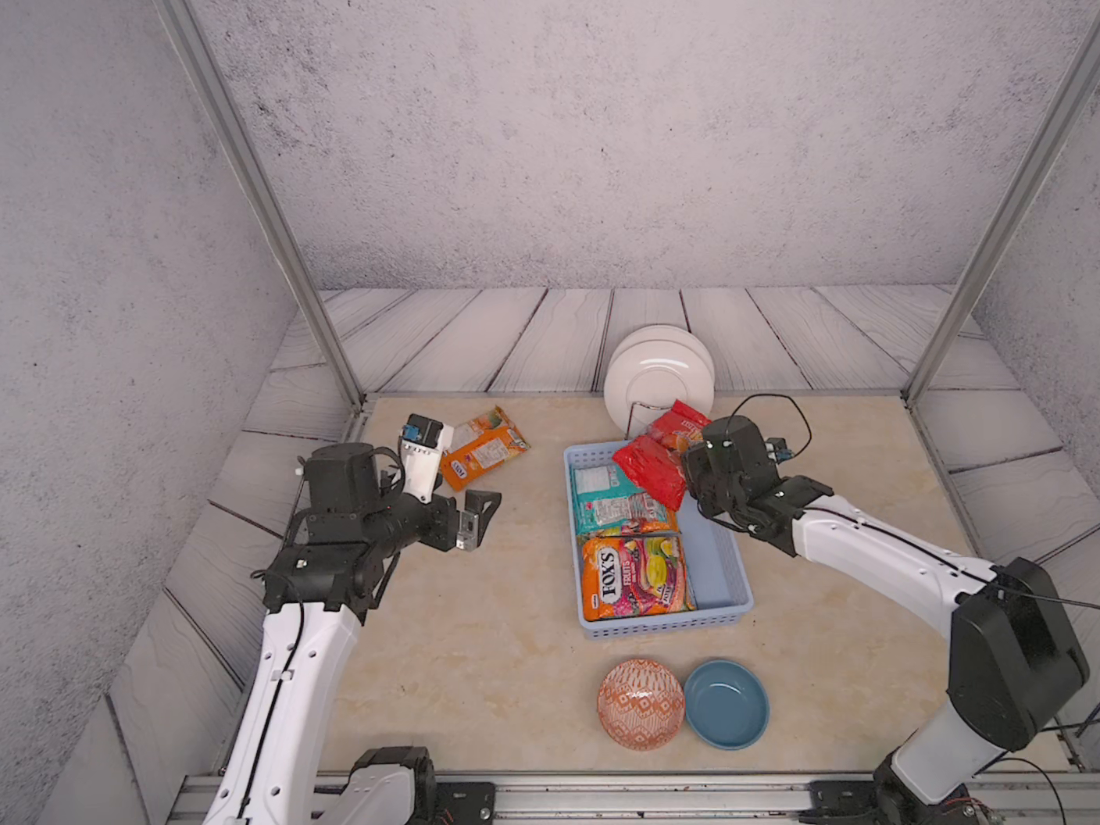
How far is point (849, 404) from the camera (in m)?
1.223
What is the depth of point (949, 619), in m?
0.459
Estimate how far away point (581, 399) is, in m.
1.245
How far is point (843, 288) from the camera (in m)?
1.080
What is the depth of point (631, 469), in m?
0.887
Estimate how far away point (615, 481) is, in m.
1.014
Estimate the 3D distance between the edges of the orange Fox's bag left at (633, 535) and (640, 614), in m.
0.124
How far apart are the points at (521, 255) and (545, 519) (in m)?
0.463
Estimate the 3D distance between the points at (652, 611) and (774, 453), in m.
0.290
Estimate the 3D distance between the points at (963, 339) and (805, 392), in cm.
30.2
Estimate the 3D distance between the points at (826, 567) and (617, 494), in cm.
44.7
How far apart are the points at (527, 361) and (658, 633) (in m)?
0.600
